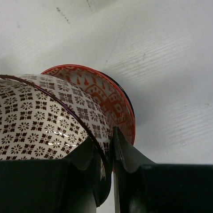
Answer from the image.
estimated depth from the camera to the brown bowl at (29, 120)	0.159 m
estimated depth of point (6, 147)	0.150 m
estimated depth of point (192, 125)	0.214 m
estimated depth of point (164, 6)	0.201 m
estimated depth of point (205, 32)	0.195 m
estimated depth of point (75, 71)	0.149 m
